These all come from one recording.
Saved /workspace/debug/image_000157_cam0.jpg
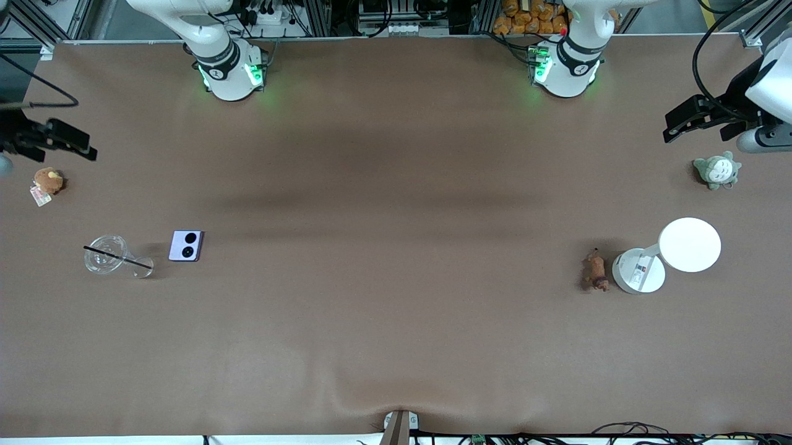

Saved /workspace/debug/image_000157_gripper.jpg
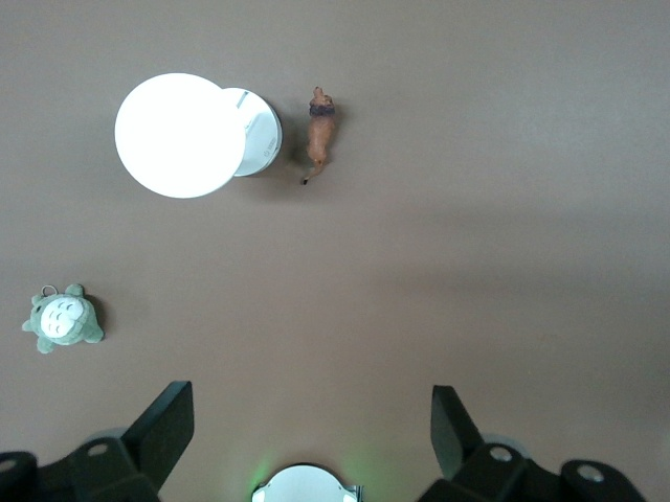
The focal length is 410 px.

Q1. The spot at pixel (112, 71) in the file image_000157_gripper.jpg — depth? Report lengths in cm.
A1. 56.8cm, roughly.

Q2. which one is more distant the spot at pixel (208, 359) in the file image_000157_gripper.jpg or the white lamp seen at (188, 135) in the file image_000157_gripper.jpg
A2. The more distant is the spot at pixel (208, 359) in the file image_000157_gripper.jpg.

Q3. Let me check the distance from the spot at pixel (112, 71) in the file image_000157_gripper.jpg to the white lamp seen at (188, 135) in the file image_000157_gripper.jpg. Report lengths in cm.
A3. My estimate is 30.5cm.

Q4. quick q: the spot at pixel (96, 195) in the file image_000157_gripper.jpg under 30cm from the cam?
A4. No

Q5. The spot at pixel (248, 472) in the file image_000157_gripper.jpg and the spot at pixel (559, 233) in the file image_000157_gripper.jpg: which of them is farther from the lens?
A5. My answer is the spot at pixel (248, 472) in the file image_000157_gripper.jpg.

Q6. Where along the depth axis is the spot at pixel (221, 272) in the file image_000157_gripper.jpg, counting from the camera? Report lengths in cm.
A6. Somewhere near 63.6cm.

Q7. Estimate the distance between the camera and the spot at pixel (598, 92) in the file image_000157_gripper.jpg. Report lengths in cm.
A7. Somewhere near 56.8cm.

